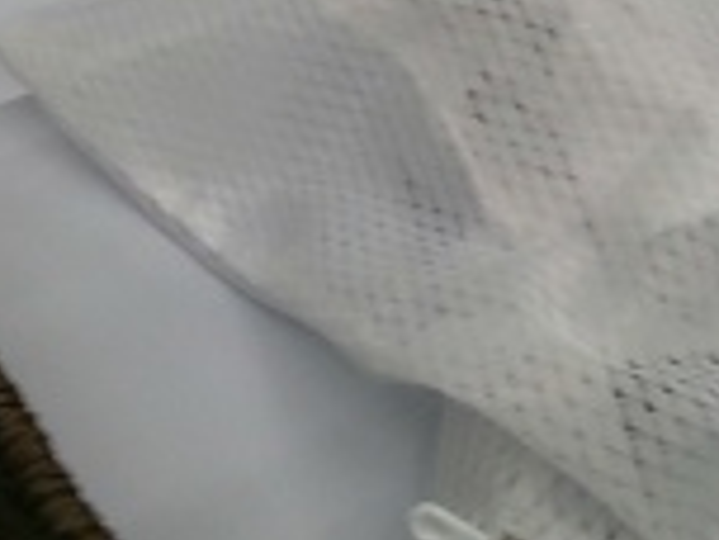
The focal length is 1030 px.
distance camera to point [626, 30] = 30.5 cm.
distance camera to point [172, 153] = 33.6 cm.
point-to-point distance point [669, 30]–point [626, 30] = 1.4 cm.
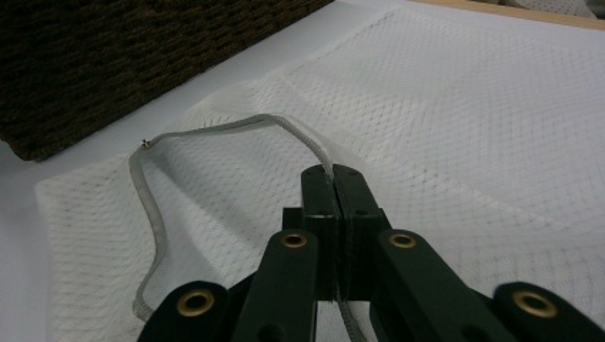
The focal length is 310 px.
distance camera to point [561, 252] = 14.1 cm.
distance camera to point [318, 26] = 34.7 cm.
point-to-point distance point [229, 84]–point [561, 252] = 26.0 cm.
